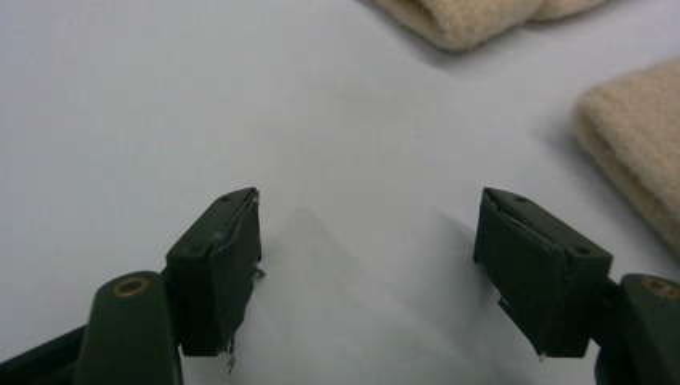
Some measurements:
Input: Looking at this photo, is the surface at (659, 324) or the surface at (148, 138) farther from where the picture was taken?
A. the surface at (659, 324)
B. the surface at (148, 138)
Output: B
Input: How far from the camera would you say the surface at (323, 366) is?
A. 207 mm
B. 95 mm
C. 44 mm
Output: B
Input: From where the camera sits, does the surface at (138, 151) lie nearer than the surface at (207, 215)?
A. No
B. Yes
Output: A
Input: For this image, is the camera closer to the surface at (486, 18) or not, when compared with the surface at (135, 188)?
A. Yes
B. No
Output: B
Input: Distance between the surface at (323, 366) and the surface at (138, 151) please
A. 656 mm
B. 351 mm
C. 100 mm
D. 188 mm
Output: C
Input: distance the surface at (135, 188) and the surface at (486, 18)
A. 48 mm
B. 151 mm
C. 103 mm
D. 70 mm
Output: B
